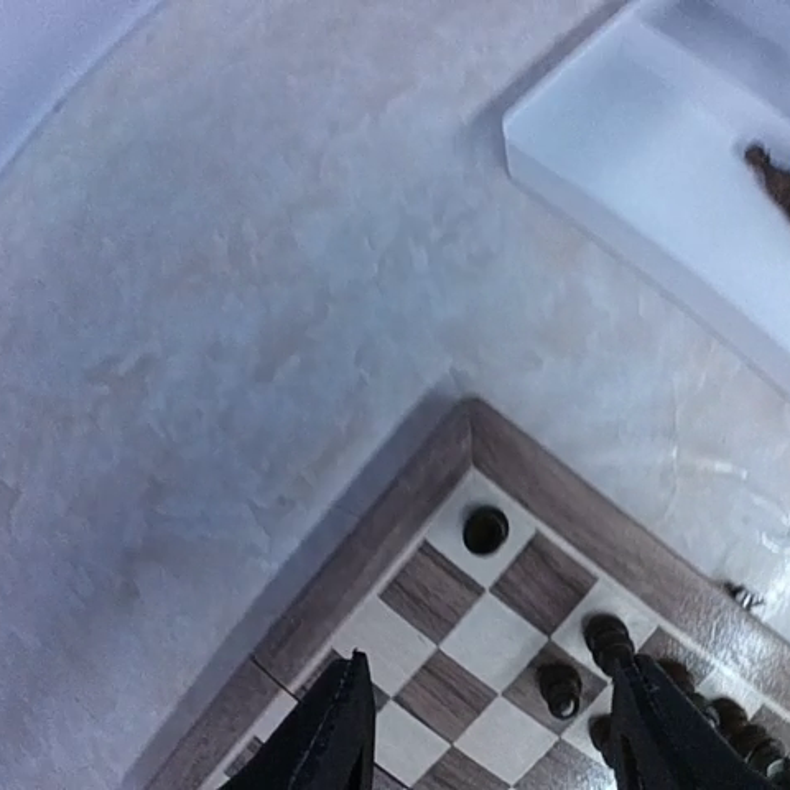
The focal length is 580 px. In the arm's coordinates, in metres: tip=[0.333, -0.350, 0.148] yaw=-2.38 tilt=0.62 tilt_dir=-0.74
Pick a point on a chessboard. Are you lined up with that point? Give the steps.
Chessboard: pixel (458, 626)
Going straight down, the gripper lands at: (506, 582)
Error right in the picture ≈ -0.019 m
Error up in the picture ≈ -0.017 m
Picture right, in the arm's axes = (cos(yaw), sin(yaw)) = (cos(-2.38), sin(-2.38)) = (-0.724, -0.690)
Picture up, in the arm's axes = (-sin(yaw), cos(yaw)) = (0.690, -0.724)
Move = error right × picture right + error up × picture up = -0.019 × (-0.724, -0.690) + (-0.017) × (0.690, -0.724) = (0.002, 0.025) m
Target = tip + move = (0.333, -0.350) + (0.002, 0.025) = (0.335, -0.325) m
Length of the move = √(0.002² + 0.025²) = 0.025 m
Lined up (within 0.02 m)? 0.025 ≥ 0.02, so no
